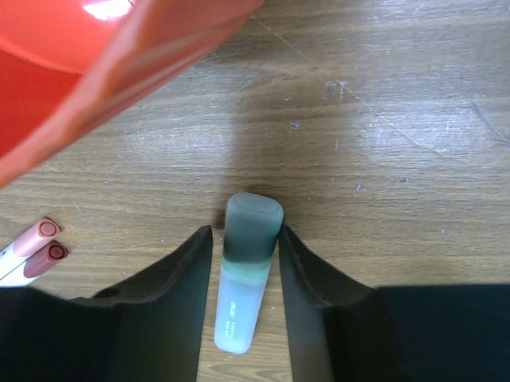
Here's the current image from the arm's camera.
Input: I want to know how far the mint-green highlighter is from the camera. Answer in a sentence.
Output: It's about 5.2 in away.
Input: How wide do my fingers need to spread to hold the mint-green highlighter? Tell me briefly.
Output: 0.9 in wide.
